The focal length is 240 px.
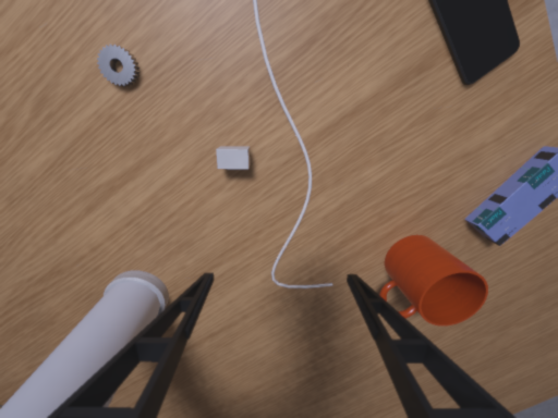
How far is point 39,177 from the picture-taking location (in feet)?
1.009

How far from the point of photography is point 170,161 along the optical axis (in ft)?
1.015

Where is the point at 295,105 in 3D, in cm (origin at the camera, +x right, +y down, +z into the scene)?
(2.1, -12.9, 29.4)

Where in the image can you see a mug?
(422, 270)

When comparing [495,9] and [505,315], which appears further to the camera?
[505,315]

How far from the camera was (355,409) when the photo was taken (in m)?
0.521

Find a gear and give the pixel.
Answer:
(110, 61)

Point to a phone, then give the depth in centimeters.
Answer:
(476, 35), 27.1 centimeters

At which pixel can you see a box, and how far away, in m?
(519, 198), 0.330 m

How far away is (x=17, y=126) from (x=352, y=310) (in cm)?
54.2

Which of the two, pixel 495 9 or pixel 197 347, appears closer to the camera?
pixel 495 9

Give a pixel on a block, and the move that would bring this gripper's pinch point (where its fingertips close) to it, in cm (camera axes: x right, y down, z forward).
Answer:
[232,157], offset (-5.6, -9.3, 17.0)

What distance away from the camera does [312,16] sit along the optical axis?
262mm

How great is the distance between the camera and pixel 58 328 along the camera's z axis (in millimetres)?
395

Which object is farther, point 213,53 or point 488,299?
point 488,299

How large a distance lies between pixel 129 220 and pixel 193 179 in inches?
4.46

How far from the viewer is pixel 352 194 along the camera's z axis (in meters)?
0.340

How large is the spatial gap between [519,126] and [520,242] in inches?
7.55

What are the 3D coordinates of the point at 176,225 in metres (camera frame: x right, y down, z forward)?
(-0.149, 0.024, 0.342)

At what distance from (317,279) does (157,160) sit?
0.297m

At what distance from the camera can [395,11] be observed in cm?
26.5

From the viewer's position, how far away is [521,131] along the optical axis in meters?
0.321
